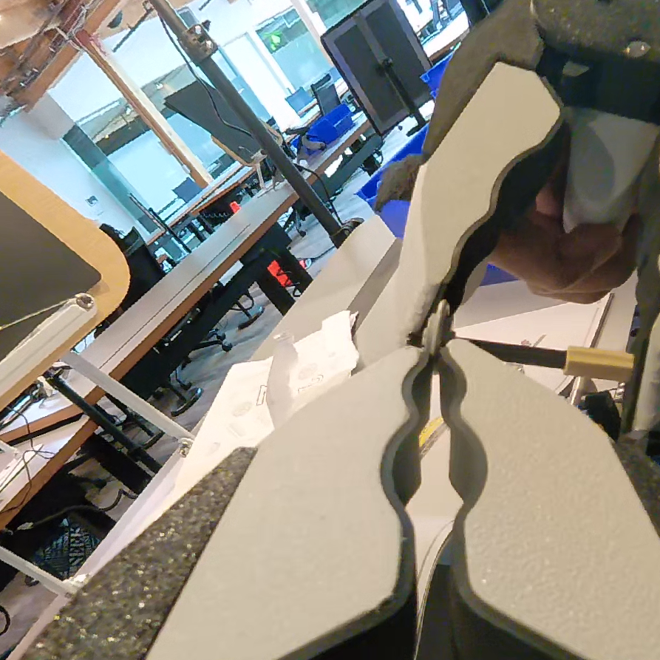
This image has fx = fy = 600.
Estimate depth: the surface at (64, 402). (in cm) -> 187.4 cm
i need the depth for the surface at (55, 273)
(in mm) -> 524 mm
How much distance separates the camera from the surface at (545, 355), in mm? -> 142 mm
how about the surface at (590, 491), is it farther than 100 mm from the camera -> no
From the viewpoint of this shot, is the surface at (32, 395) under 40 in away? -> no
